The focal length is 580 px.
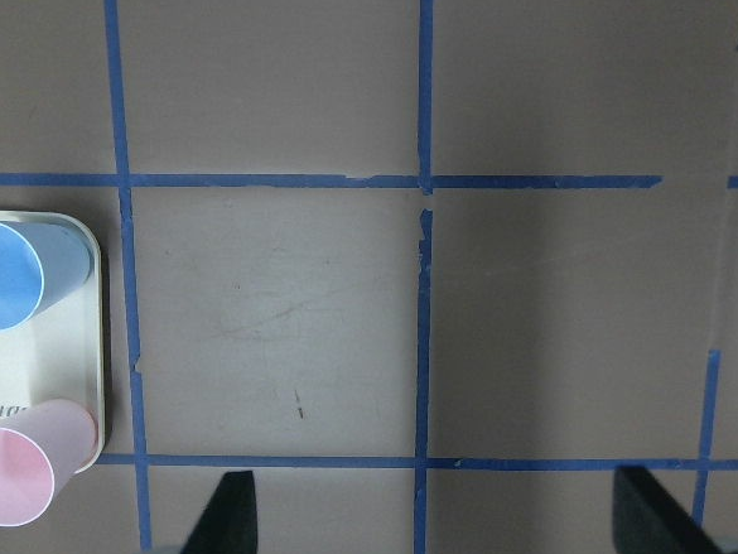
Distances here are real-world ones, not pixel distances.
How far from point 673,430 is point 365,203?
1.056 feet

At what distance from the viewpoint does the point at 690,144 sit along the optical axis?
0.447 metres

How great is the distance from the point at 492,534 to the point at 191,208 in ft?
1.241

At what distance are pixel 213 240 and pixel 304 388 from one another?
0.471 feet

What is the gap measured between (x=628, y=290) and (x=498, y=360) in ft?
0.390

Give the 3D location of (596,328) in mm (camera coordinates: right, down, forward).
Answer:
(186, 43, 476)

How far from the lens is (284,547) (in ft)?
1.714

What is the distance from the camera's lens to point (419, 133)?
45.5 centimetres

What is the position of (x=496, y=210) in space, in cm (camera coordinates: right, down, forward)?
(10.1, -5.3, 46.2)

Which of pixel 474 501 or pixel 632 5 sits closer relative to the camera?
pixel 632 5

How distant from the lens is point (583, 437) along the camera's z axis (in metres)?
0.493

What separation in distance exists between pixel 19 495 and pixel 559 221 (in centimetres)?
45.8

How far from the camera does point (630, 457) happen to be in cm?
49.4

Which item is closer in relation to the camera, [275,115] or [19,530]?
[275,115]

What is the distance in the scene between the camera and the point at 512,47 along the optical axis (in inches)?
17.34

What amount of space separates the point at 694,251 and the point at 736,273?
1.54 inches

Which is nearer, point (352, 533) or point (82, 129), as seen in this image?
point (82, 129)

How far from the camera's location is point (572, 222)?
46.1cm

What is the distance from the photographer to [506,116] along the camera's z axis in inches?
17.69

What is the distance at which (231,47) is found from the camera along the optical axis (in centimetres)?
45.0

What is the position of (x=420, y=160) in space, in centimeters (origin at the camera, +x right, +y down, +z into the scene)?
(4.1, -9.1, 45.8)
